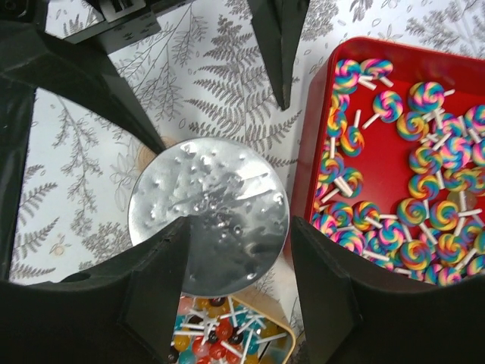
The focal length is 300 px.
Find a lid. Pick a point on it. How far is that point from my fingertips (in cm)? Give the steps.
Where the fingertips would meet: at (240, 223), depth ≈ 14.9 cm
Lid: at (208, 220), depth ≈ 15.4 cm
Ahead = object depth - fingertip depth = 15.4 - 14.9 = 0.5 cm
Right of the fingertips ≈ -1.6 cm
Down from the fingertips ≈ -0.1 cm
Straight-line distance = sqrt(ahead^2 + right^2 + down^2) = sqrt(0.5^2 + (-1.6)^2 + (-0.1)^2) = 1.7 cm
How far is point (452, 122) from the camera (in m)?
0.26
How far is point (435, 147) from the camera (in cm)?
25.1
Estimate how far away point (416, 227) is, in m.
0.26
